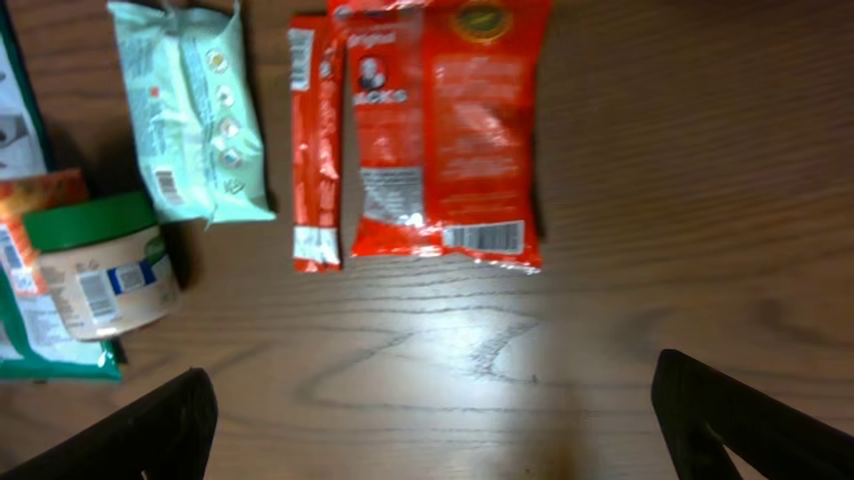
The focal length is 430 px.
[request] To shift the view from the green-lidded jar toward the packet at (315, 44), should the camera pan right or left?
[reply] right
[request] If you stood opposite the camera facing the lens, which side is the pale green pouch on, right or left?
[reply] right
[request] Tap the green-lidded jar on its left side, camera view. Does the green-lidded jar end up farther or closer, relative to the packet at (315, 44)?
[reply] closer
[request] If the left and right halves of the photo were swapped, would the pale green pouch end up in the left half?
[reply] no
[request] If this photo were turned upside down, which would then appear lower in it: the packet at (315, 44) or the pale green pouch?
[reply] the packet
